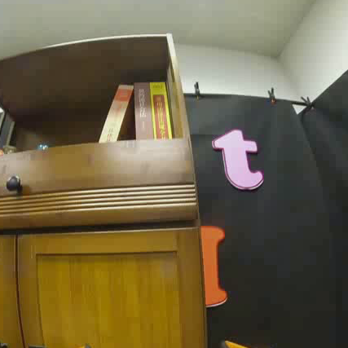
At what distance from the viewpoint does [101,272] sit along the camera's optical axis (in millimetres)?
334

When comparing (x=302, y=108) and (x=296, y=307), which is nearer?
(x=296, y=307)

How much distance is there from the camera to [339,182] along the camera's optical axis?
3.041ft

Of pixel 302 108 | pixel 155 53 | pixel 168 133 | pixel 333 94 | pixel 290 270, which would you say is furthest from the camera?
pixel 302 108

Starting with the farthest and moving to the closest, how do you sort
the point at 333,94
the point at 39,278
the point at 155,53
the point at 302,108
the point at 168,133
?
1. the point at 302,108
2. the point at 333,94
3. the point at 155,53
4. the point at 168,133
5. the point at 39,278

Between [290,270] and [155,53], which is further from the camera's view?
[290,270]

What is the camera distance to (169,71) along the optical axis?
2.146ft

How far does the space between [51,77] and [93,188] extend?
57.7 cm

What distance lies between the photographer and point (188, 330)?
303 millimetres

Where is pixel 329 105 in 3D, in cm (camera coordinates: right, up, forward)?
(73.3, 40.7, 104.7)

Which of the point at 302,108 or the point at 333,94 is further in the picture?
the point at 302,108

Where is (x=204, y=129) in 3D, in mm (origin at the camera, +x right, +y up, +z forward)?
(131, 223, 1112)

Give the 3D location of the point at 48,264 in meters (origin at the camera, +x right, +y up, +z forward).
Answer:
(-0.188, -0.147, 0.333)

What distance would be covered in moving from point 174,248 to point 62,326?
21.8cm

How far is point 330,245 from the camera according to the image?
86.4 centimetres

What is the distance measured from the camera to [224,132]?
1.111 metres

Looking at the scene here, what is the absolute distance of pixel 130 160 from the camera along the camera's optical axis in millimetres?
415

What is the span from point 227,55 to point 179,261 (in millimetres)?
2624

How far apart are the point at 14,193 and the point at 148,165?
0.229m

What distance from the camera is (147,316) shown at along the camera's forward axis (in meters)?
0.311

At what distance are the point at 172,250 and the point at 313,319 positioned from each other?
31.84 inches

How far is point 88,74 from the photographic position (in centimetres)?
74.5

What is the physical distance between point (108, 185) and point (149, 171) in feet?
0.223
